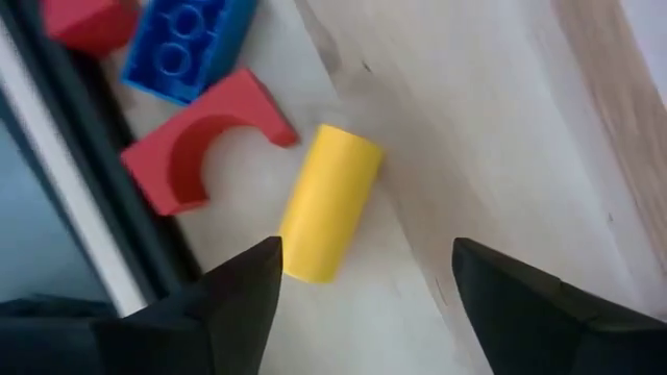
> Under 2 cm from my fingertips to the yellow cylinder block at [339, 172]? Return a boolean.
False
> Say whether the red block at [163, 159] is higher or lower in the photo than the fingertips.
Higher.
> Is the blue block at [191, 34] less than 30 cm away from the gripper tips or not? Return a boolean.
True
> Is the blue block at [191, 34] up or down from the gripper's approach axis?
Up.
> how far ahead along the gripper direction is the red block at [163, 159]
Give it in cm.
Approximately 3.2 cm.
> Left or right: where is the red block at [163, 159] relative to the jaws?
Left.
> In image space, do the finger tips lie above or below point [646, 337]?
Above.
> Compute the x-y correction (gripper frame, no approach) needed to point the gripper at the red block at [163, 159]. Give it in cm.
7.9 cm left, 2.2 cm up.
